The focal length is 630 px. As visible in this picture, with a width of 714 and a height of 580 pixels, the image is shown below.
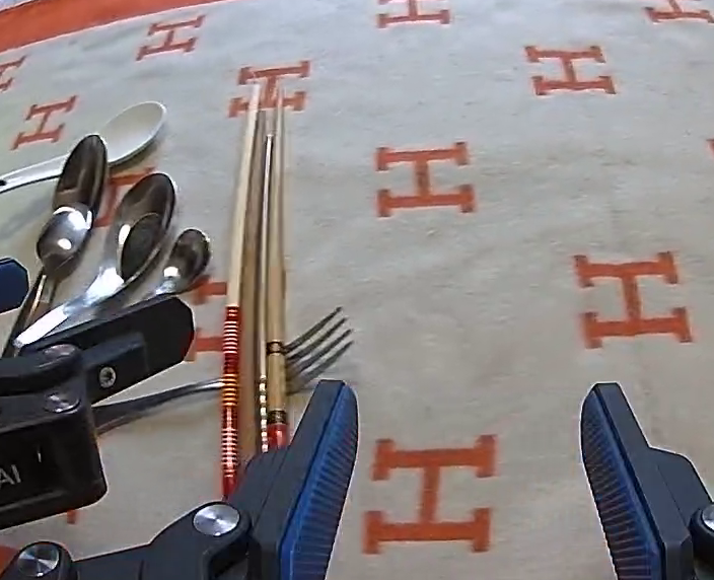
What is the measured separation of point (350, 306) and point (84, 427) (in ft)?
0.572

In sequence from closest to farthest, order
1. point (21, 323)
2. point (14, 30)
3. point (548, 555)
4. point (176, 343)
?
1. point (176, 343)
2. point (548, 555)
3. point (21, 323)
4. point (14, 30)

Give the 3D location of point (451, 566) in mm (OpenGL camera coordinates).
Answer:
(31, -101, -210)

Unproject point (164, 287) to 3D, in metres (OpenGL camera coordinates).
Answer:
(-0.095, 0.000, -0.296)

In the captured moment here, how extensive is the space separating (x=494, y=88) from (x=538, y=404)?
0.601ft

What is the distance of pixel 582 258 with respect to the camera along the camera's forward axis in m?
0.263

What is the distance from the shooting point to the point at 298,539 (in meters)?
0.080

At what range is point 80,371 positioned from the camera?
4.85 inches

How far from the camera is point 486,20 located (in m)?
0.360

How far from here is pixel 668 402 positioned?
0.728ft

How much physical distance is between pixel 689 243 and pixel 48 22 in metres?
0.536

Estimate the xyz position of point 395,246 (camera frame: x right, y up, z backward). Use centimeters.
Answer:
(1.7, 2.0, -28.5)

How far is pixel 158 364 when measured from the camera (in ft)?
0.539

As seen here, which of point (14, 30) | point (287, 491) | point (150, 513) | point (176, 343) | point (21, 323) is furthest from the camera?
point (14, 30)

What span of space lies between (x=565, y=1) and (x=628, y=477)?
1.180ft

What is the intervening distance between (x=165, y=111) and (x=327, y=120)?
0.368 feet

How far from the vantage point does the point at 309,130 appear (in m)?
0.335

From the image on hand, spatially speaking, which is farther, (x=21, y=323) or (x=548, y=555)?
(x=21, y=323)

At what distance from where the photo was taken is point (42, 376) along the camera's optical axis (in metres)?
0.114

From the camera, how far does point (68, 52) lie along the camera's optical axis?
438 mm

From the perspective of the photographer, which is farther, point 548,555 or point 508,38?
point 508,38

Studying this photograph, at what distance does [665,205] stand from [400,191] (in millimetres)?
130
